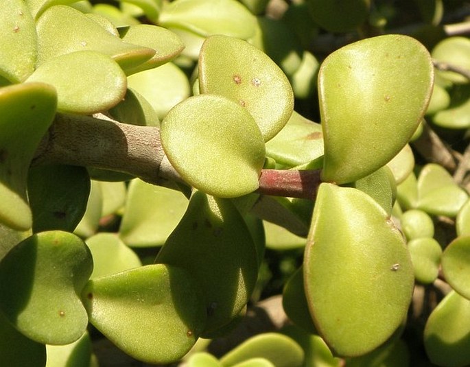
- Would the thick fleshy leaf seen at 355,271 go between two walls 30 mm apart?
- yes
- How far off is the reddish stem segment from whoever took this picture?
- approx. 129 mm
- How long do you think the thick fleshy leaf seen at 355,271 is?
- approx. 19 mm
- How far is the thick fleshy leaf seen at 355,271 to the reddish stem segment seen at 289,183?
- approx. 13 mm
